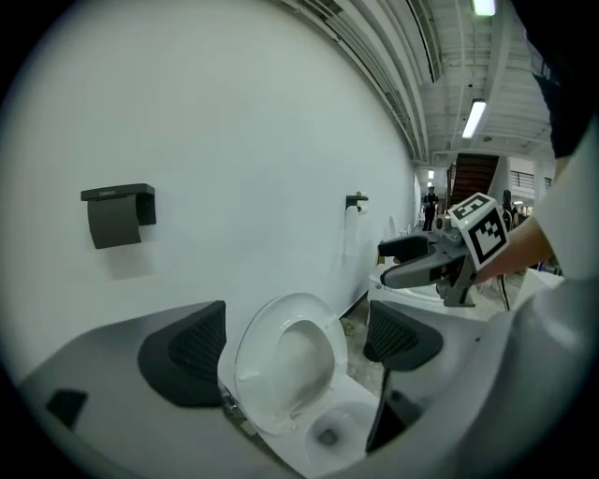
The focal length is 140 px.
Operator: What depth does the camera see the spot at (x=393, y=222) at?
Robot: The spot at (x=393, y=222) sits about 106.8 centimetres away.
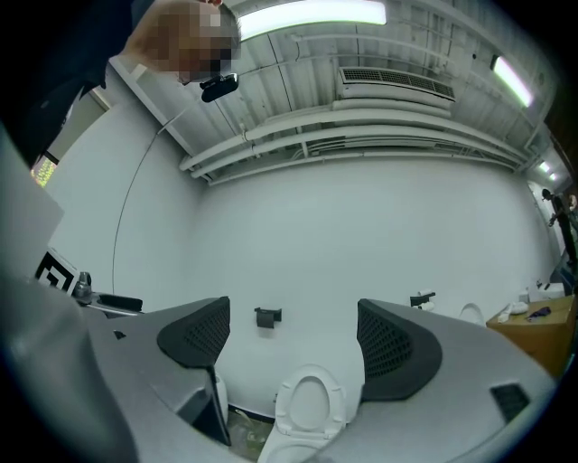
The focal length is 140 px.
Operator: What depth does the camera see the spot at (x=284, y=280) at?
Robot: The spot at (x=284, y=280) sits about 102.7 centimetres away.
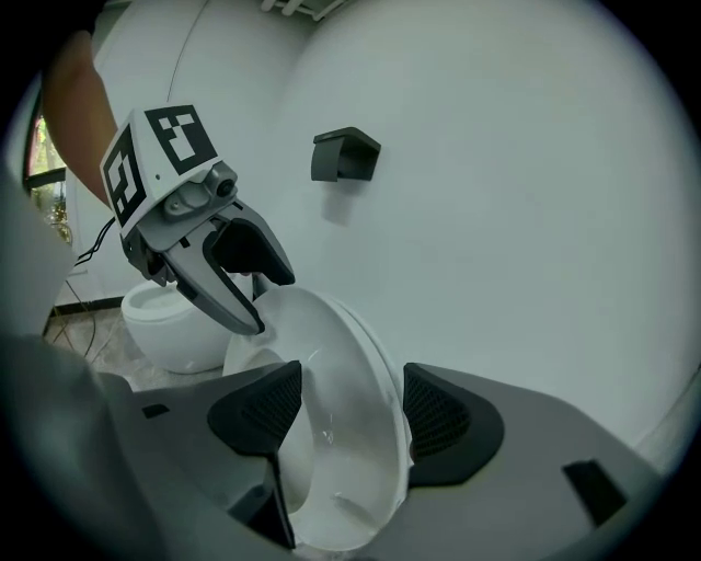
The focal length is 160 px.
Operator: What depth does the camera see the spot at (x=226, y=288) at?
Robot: The spot at (x=226, y=288) sits about 10.5 centimetres away.
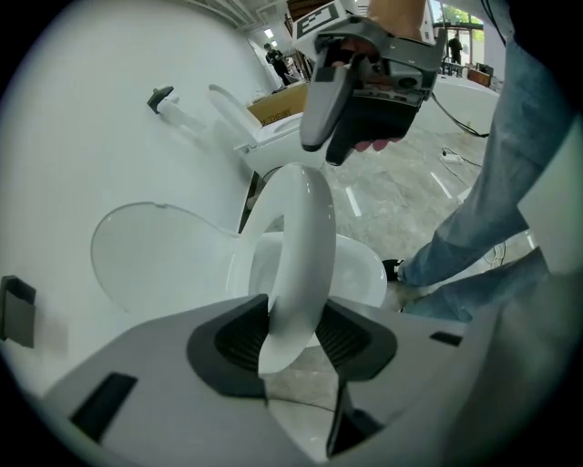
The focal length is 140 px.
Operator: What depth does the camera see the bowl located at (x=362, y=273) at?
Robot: The bowl located at (x=362, y=273) sits about 34.5 centimetres away.
